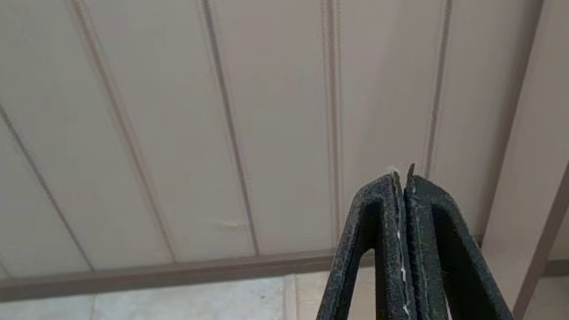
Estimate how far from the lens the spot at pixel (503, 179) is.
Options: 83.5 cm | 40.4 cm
83.5 cm
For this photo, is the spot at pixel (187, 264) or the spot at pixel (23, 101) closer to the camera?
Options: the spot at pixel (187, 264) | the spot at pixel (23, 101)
the spot at pixel (23, 101)
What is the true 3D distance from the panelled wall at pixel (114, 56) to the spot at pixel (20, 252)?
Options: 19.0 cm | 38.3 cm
38.3 cm
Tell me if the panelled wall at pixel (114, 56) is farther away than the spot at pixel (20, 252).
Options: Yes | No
No
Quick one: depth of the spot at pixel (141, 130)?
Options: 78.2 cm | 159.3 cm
78.2 cm
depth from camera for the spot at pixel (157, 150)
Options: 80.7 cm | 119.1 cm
80.7 cm
